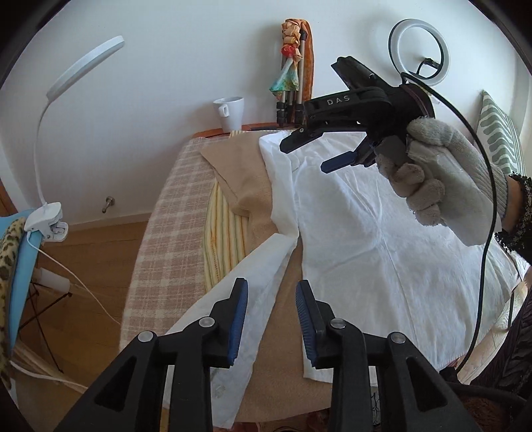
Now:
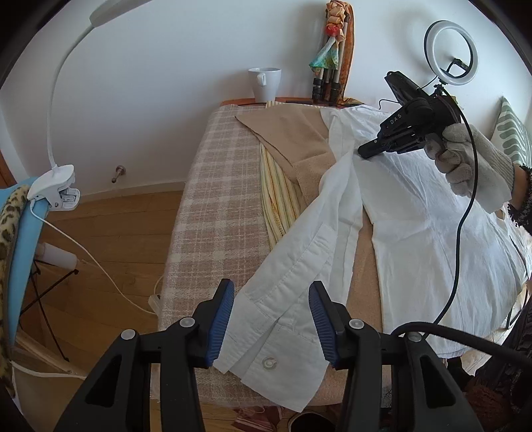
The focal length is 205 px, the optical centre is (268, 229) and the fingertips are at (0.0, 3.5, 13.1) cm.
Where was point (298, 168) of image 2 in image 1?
[242, 201]
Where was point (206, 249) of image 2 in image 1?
[156, 277]
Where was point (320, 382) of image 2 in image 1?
[239, 406]
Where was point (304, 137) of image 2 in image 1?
[253, 168]
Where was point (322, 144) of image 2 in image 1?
[266, 173]
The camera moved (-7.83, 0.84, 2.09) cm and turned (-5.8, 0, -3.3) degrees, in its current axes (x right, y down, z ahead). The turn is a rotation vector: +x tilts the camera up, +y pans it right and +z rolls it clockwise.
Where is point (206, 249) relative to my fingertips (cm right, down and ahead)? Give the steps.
In image 1: (156, 277)
Lens distortion: too large to triangulate
Depth ≈ 21.0 cm
Right of the camera ≈ -6.6 cm
Down from the camera ≈ 2.1 cm
From the fingertips = (right, down, depth) - fingertips = (-6.6, 2.1, 21.0) - (0.0, 3.5, 13.1) = (-6.6, -1.4, 7.9) cm
Between the fingers? no
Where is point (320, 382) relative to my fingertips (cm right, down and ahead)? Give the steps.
In image 1: (239, 406)
Lens distortion: too large to triangulate
Depth ≈ 12.2 cm
Right of the camera ≈ 4.0 cm
Down from the camera ≈ 11.8 cm
From the fingertips = (right, down, depth) - fingertips = (4.0, 11.8, 12.2) - (0.0, 3.5, 13.1) = (4.0, 8.3, -0.9) cm
Between the fingers? no
